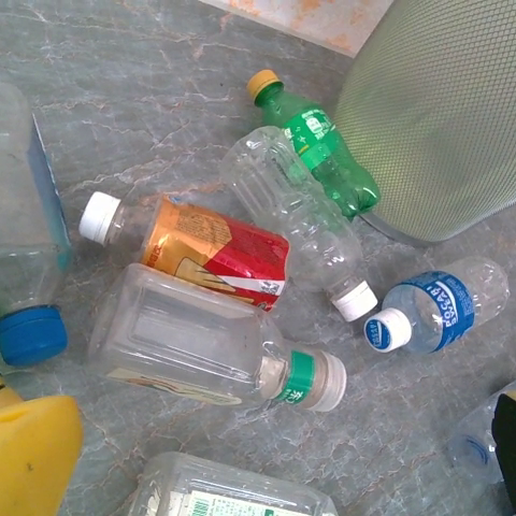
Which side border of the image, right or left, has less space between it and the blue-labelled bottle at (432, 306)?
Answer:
right
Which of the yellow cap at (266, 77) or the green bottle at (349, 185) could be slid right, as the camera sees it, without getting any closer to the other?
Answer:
the green bottle
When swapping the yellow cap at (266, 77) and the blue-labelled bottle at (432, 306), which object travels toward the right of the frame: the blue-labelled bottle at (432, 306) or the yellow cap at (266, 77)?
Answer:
the yellow cap
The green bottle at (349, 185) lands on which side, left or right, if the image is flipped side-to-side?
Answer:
left
